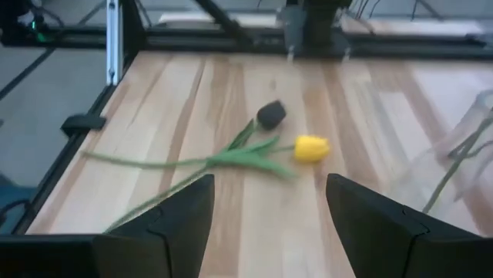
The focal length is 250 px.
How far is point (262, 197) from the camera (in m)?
0.296
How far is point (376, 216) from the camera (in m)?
0.071
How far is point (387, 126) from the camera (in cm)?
37.4
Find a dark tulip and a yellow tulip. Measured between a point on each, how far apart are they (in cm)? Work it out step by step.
Dark tulip: at (271, 114), depth ≈ 35.2 cm
Yellow tulip: at (312, 147), depth ≈ 31.0 cm
Gap in the image plane ≈ 6.4 cm
Depth gap = 35.2 − 31.0 = 4.2 cm
Distance = √(gap in the image plane² + depth gap²) = √(6.4² + 4.2²) = 7.7 cm
